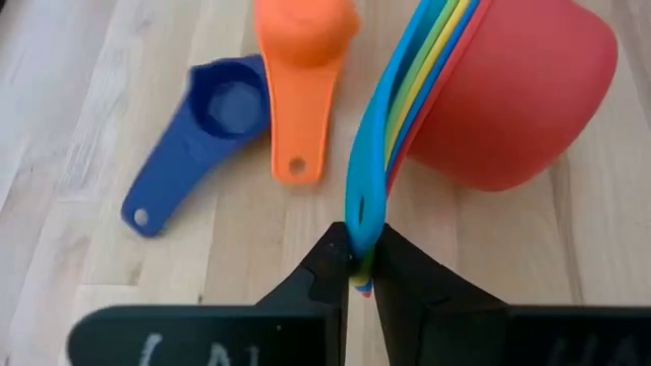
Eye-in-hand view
How far does the spot at [432, 140] lie from the point of view of this shot?
A. 0.04 m B. 0.07 m C. 0.12 m
C
Depth of the spot at [509, 285] minus depth of the spot at [441, 288]?
A. 0.04 m B. 0.09 m C. 0.18 m D. 0.02 m
B
What distance separates the spot at [615, 114] from the camera?
A. 0.07 m B. 0.25 m C. 0.17 m D. 0.11 m
C
Guess how far the spot at [339, 103] is from the lens.
A. 0.21 m B. 0.12 m C. 0.07 m D. 0.37 m
A
How far from the spot at [509, 285] is the spot at [227, 117]?
A. 0.13 m B. 0.18 m C. 0.09 m
B
Which is nearer to us in this shot, the spot at [227, 117] or the spot at [467, 199]?
A. the spot at [467, 199] B. the spot at [227, 117]
A
